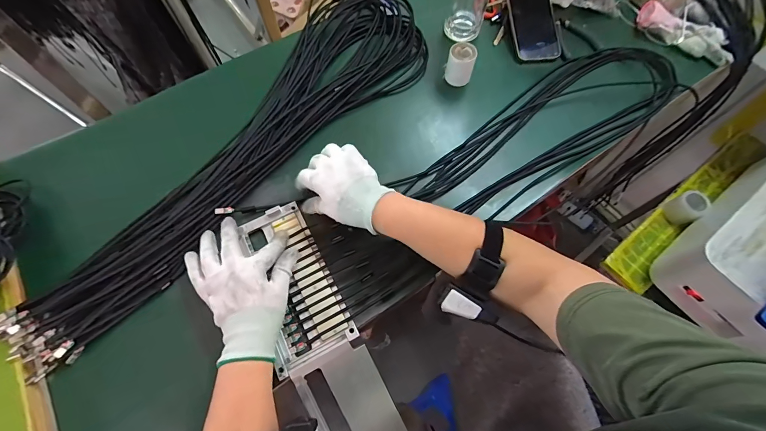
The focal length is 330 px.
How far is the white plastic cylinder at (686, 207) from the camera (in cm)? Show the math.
Edge pixels: (665, 217), (708, 197)
Physical span ~ 9.4 cm
Span in the image = sqrt((708 - 665)**2 + (217 - 197)**2) = 47 px
Depth = focal length * physical span / span in the image = 330 * 9.4 / 47 = 66.0 cm
